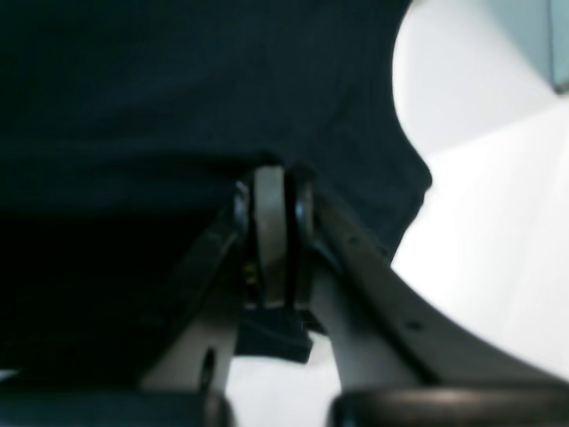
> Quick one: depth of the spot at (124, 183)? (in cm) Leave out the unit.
16.7
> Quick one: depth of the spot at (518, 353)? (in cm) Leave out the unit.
22.9
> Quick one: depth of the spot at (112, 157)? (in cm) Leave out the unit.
16.7
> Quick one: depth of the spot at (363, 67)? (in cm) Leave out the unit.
20.7
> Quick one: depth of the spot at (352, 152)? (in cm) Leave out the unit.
20.0
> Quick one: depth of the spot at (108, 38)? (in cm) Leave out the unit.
17.5
